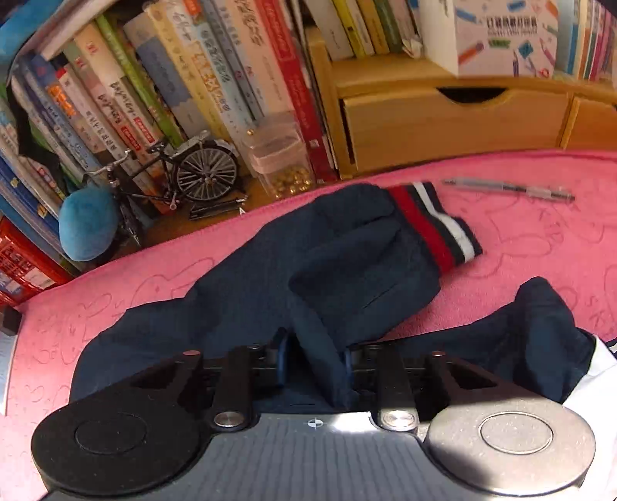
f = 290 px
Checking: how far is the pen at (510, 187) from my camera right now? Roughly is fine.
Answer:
Approximately 0.19 m
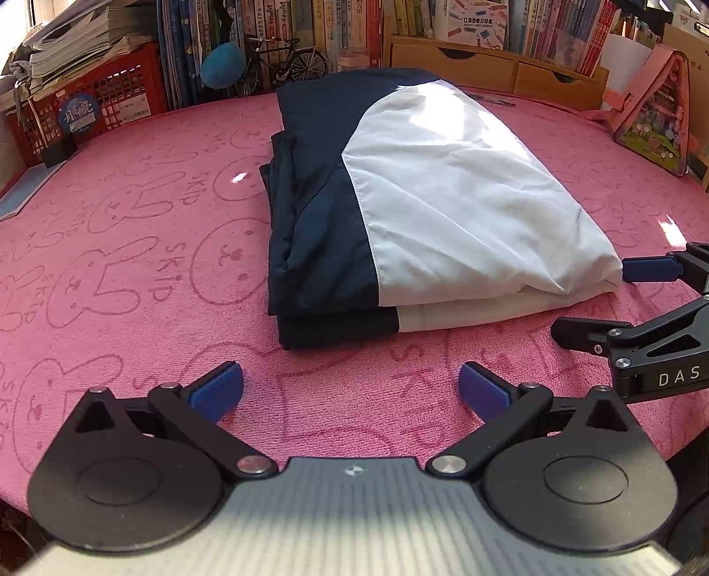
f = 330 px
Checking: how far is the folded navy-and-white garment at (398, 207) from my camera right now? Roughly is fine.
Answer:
Approximately 0.16 m
